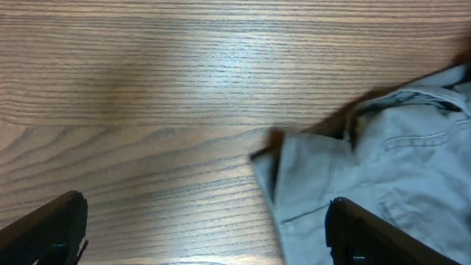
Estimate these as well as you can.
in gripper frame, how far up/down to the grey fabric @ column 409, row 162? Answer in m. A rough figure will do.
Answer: 0.09 m down
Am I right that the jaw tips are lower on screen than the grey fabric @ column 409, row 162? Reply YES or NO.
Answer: YES
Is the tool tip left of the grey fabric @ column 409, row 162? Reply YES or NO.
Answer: YES
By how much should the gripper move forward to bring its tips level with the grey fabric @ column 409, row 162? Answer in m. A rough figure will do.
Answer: 0.14 m
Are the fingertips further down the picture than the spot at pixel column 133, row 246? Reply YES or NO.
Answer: NO
